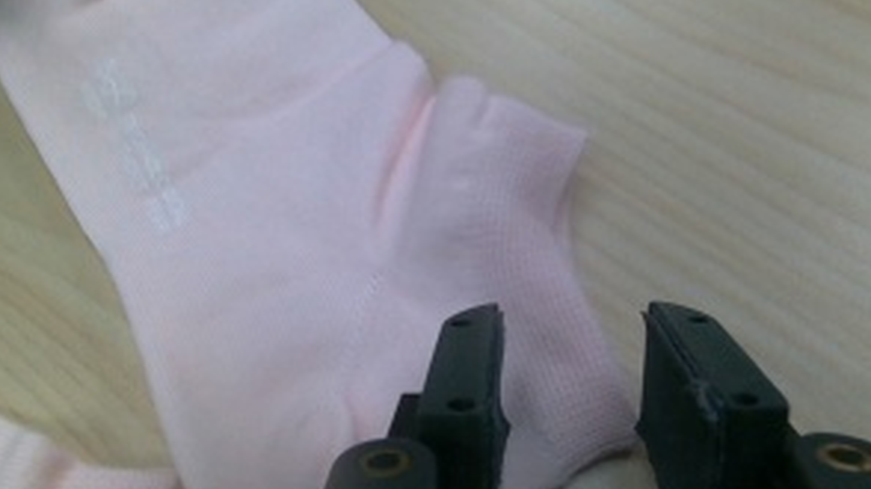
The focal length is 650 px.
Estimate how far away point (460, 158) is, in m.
0.126
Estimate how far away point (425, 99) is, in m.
0.149
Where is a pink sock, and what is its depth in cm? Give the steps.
Location: (315, 203)
Opposite edges: (125, 300), (538, 113)
Apparent span = sqrt((538 - 125)^2 + (300 - 113)^2) = 453 px
True span: about 9.0 cm
Distance from the camera = focal length * true span / apparent span = 650 * 9.0 / 453 = 12.9 cm
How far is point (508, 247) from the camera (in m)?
0.111
